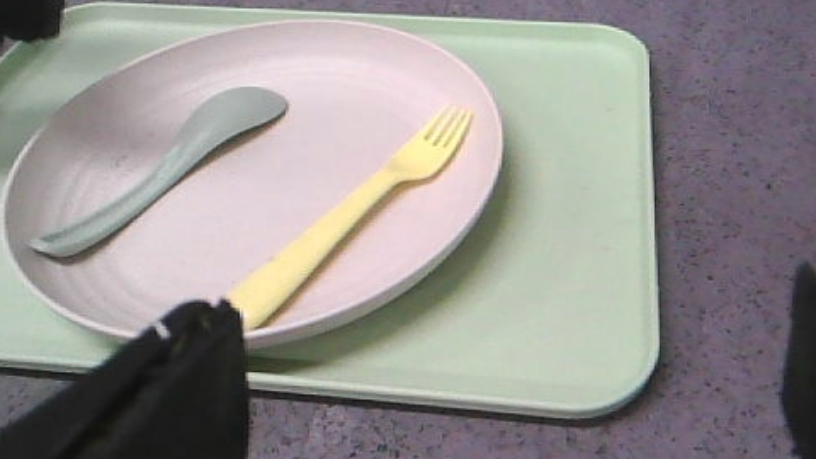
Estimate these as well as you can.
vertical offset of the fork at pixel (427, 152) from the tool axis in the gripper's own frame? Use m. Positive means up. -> -0.090
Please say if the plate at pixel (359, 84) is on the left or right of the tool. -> left
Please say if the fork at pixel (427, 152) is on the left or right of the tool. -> left
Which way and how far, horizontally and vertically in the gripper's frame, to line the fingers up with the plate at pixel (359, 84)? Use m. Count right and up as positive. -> (-0.081, -0.073)
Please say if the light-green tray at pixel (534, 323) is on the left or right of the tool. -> right
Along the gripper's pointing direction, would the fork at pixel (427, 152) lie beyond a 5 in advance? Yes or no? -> Yes
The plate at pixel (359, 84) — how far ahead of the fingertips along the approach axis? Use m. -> 0.351
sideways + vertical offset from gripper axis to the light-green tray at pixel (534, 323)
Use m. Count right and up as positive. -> (0.013, -0.128)
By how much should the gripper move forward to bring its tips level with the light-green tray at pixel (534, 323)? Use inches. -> 7.8
